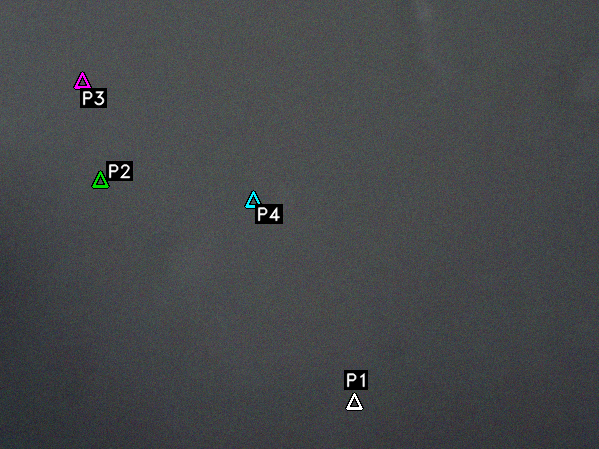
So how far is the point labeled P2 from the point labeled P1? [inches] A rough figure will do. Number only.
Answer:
1
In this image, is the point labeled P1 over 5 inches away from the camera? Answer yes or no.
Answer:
no
